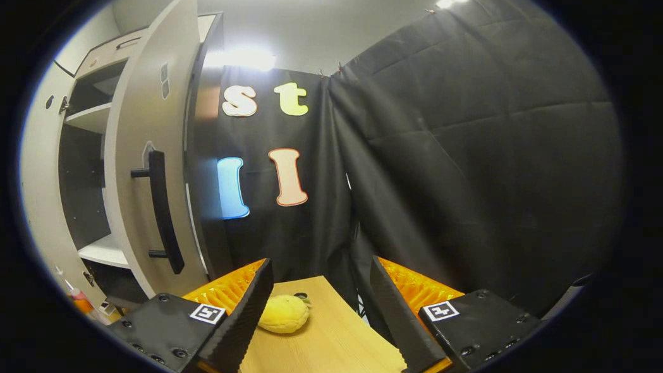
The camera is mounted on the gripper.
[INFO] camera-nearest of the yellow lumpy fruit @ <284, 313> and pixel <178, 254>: Pixel <178, 254>
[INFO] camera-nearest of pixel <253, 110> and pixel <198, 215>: Pixel <198, 215>
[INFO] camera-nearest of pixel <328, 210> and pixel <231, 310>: Pixel <231, 310>
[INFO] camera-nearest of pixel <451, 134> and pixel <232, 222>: Pixel <451, 134>
